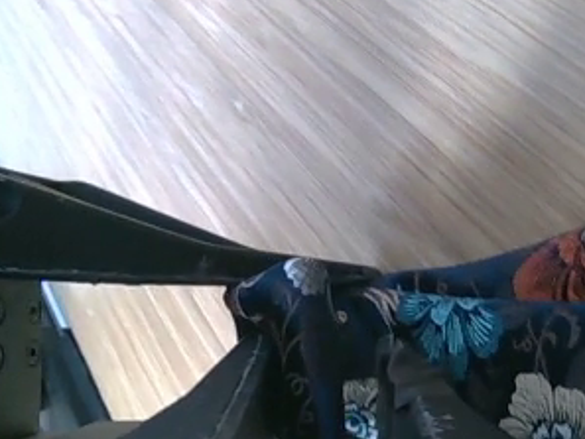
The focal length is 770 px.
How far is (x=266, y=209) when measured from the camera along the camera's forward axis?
209mm

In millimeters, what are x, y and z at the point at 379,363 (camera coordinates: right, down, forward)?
(15, 25, 131)

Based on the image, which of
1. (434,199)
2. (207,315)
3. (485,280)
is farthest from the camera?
(207,315)

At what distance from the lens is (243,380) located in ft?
0.368

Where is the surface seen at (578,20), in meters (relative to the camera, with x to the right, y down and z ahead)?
(0.043, -0.030, 0.116)

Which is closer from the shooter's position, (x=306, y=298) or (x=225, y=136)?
(x=306, y=298)

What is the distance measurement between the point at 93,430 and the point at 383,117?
3.45 inches

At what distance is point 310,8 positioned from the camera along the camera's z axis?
180 millimetres

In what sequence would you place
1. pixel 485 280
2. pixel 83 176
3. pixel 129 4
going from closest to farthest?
pixel 485 280 → pixel 129 4 → pixel 83 176

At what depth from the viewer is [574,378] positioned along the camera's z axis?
0.104 metres

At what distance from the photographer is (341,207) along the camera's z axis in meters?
0.178

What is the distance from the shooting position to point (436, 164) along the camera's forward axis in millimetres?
147

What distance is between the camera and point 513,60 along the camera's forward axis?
0.128 meters

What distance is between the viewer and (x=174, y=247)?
0.452 ft

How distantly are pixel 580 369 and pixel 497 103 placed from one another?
0.050 metres

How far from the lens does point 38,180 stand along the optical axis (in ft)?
0.536

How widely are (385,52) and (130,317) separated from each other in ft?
0.669

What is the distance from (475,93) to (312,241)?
0.067m

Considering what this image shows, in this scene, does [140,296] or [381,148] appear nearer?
[381,148]

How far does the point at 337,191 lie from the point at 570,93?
69 millimetres

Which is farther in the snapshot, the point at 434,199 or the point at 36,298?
the point at 36,298

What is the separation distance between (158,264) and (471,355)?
0.183 feet

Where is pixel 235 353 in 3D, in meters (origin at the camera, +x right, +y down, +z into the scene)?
(-0.009, 0.022, 0.128)
